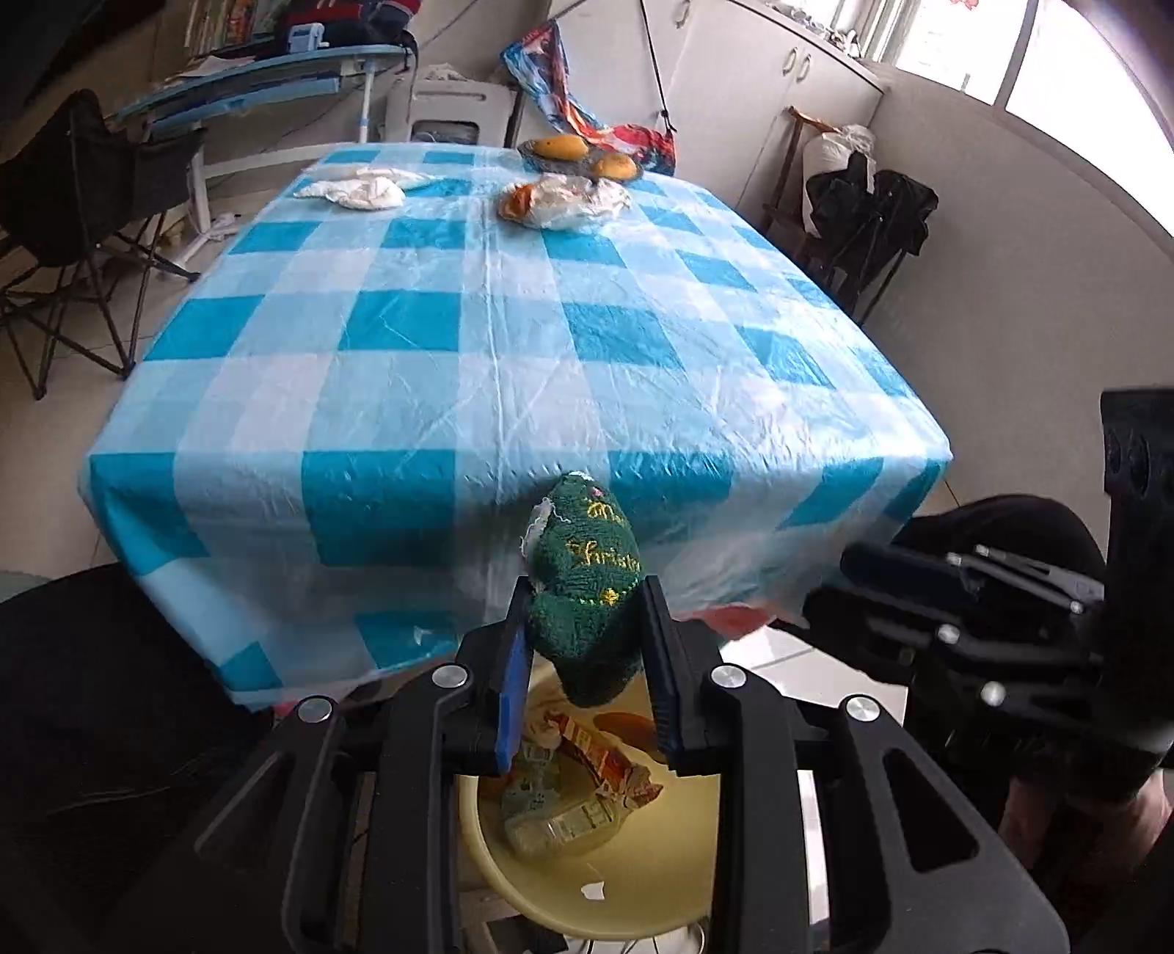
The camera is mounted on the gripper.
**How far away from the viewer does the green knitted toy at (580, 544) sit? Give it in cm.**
It's roughly 11.9 centimetres from the lens.

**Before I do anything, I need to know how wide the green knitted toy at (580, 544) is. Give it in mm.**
It's about 25 millimetres across.

